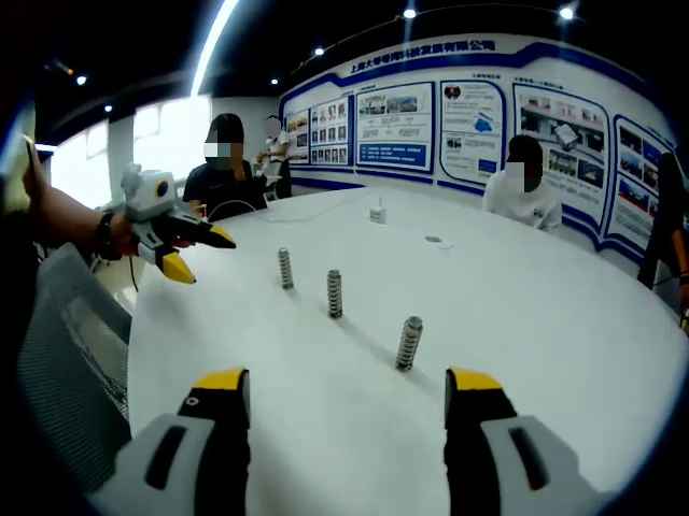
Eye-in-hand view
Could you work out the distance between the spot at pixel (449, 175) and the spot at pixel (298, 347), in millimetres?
2294 millimeters

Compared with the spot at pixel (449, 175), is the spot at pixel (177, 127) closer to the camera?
no

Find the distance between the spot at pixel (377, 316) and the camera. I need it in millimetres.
263 millimeters

